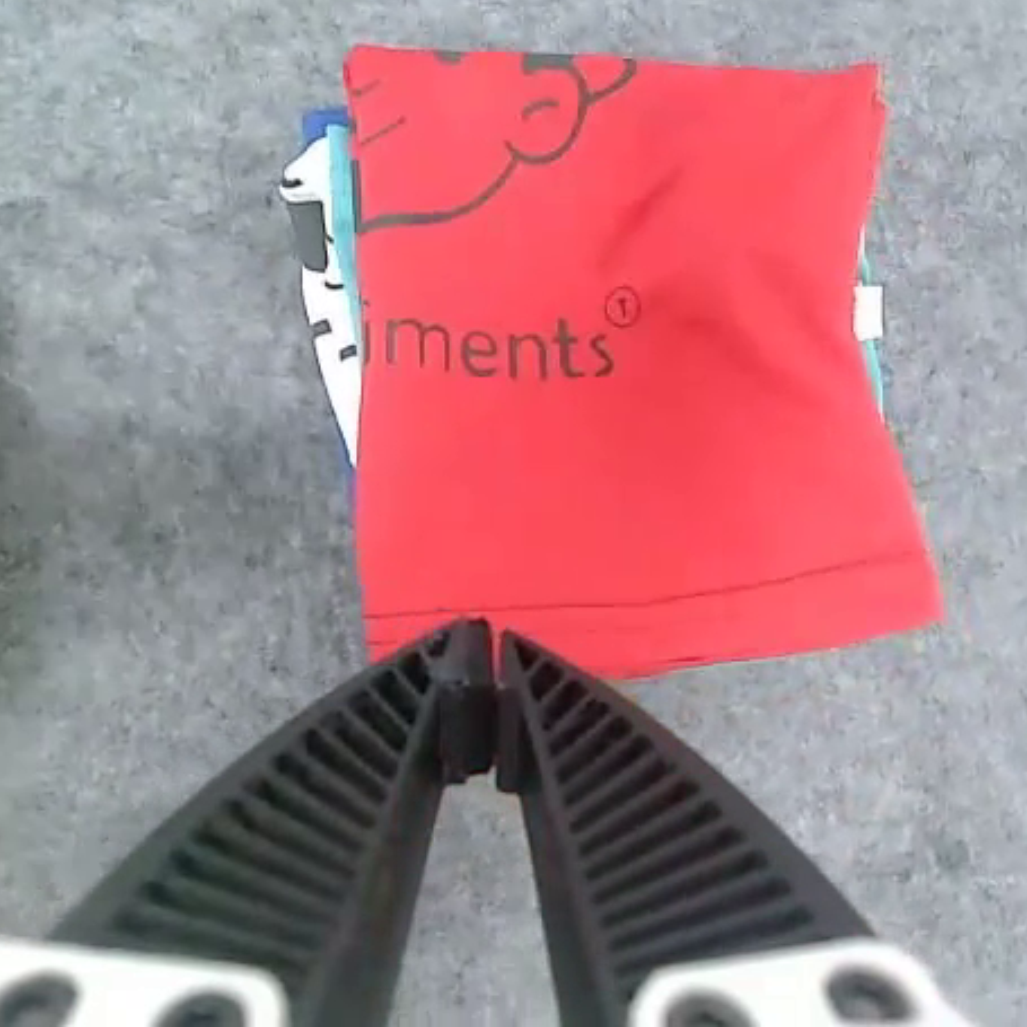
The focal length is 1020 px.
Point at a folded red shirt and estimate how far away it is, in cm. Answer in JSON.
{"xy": [619, 350], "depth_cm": 27.6}
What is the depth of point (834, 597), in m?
0.26
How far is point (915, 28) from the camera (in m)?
0.39
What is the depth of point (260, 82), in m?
0.32
